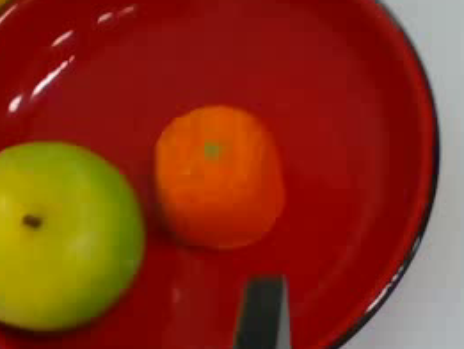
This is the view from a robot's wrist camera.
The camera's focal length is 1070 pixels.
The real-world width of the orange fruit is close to 6 cm.
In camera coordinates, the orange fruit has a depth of 48 cm.
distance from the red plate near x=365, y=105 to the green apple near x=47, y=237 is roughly 16 cm
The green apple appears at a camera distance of 46 cm.
